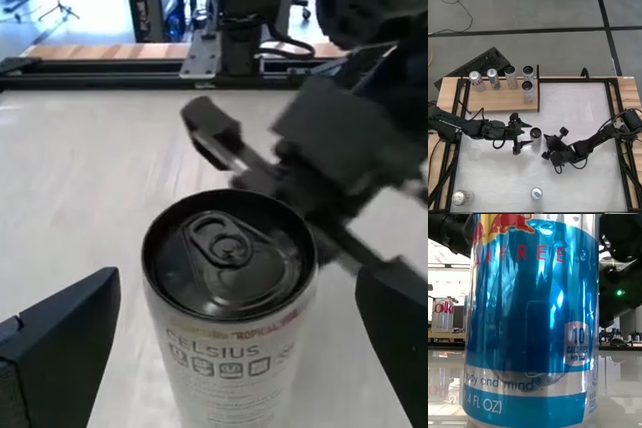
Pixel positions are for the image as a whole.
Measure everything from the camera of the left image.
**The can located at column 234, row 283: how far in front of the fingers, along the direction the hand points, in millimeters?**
Still 5 mm.

